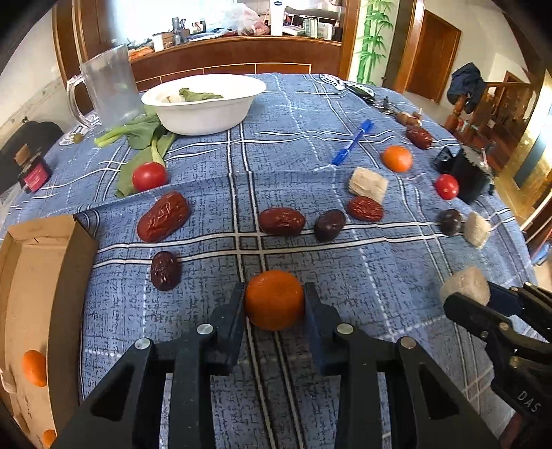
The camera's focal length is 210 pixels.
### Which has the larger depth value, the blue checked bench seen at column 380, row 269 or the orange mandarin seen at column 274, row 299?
The blue checked bench

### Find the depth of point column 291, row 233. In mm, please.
Approx. 146 millimeters

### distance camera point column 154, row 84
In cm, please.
Approx. 62.0 centimeters

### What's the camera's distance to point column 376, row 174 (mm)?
Approx. 159 millimeters

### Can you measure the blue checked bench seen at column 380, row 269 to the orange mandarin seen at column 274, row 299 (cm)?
Approx. 8.5 centimeters

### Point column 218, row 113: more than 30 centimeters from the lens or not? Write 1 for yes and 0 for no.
0

